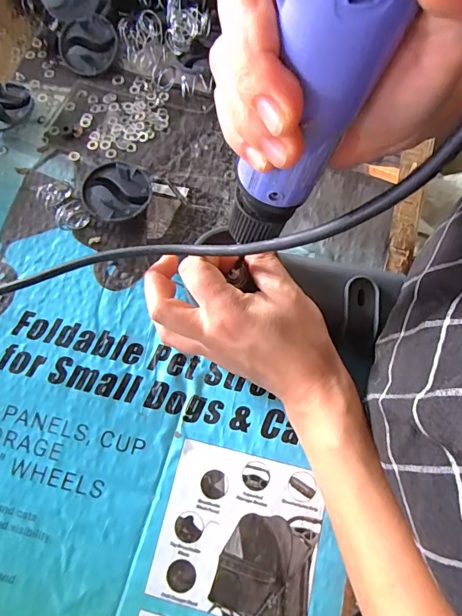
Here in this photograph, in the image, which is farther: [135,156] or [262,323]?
[135,156]

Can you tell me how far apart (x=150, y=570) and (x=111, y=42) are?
1.501 feet

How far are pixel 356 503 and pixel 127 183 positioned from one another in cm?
29.3

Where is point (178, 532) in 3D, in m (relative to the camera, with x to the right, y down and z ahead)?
(-0.036, 0.152, 0.272)

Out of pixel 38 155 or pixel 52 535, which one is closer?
pixel 52 535

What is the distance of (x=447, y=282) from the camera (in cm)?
20.1

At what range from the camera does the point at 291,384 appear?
0.822 feet

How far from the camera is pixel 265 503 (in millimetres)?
277

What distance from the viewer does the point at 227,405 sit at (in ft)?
0.991

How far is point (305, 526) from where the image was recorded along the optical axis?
0.273 metres

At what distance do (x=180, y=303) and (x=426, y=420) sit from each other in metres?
0.155

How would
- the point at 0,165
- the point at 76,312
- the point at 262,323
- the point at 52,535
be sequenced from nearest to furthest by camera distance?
the point at 262,323 → the point at 52,535 → the point at 76,312 → the point at 0,165

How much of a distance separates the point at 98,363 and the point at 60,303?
0.197ft

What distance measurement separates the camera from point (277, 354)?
0.804 ft

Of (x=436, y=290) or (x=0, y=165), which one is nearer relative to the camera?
(x=436, y=290)

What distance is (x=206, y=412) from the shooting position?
301 millimetres

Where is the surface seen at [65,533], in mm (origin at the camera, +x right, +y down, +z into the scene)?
(-112, 152, 270)

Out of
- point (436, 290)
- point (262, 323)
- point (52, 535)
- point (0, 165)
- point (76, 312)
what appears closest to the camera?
point (436, 290)

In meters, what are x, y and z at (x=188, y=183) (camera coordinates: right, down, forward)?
(-0.038, -0.112, 0.366)

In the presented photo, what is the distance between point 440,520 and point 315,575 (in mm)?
130

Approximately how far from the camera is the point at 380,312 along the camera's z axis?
29.2 centimetres

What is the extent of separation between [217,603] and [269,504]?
6.8 cm

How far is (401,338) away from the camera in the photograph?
0.219 metres
